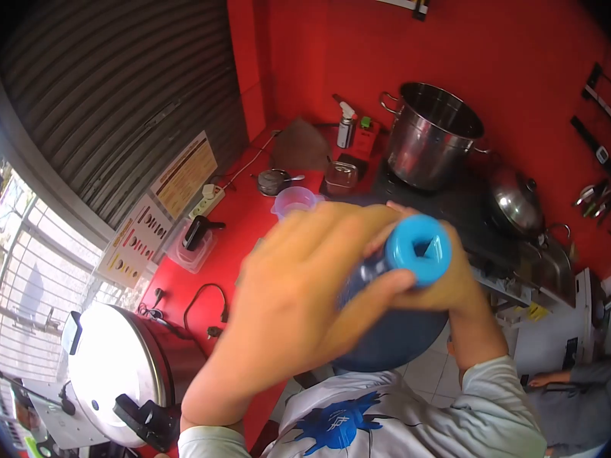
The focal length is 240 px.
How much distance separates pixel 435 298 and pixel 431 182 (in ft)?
2.30

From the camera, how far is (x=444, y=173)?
2.324 feet

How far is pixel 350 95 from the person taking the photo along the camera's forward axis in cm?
94.5

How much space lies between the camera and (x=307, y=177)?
102.0 centimetres

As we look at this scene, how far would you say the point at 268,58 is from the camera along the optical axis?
0.93 m

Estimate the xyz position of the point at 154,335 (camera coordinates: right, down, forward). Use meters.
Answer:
(-0.348, 0.239, 0.413)

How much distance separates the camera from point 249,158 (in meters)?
1.07

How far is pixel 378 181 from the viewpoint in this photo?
85.1 cm

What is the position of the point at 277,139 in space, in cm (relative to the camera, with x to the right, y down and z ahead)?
(-14.1, -45.5, 113.1)

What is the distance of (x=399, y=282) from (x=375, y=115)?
1.05 m

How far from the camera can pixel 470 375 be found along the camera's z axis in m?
0.24

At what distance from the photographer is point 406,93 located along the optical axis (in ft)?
2.02

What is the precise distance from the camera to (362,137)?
1005 mm

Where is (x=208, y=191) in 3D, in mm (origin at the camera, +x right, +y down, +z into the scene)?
(-394, -156, 895)
